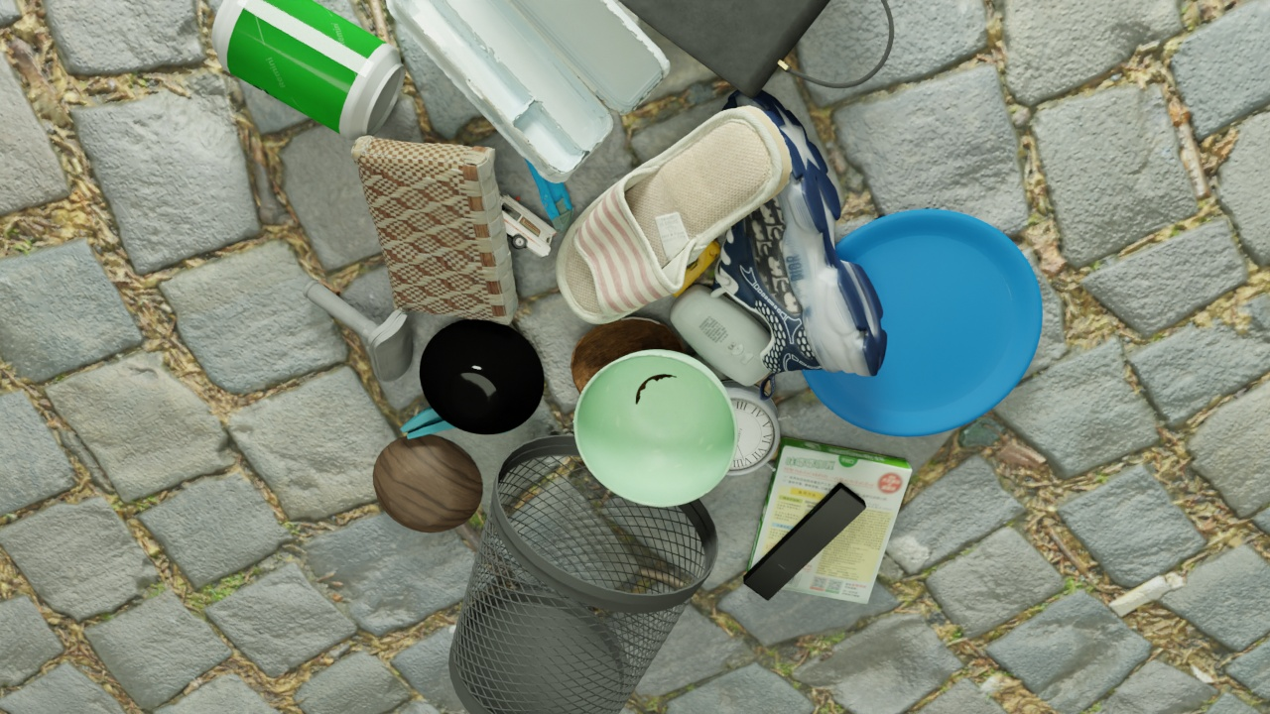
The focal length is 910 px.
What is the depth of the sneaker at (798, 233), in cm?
79.8
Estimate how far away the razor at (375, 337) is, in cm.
87.9
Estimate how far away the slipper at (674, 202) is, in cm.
77.6
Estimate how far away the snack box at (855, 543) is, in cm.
94.3
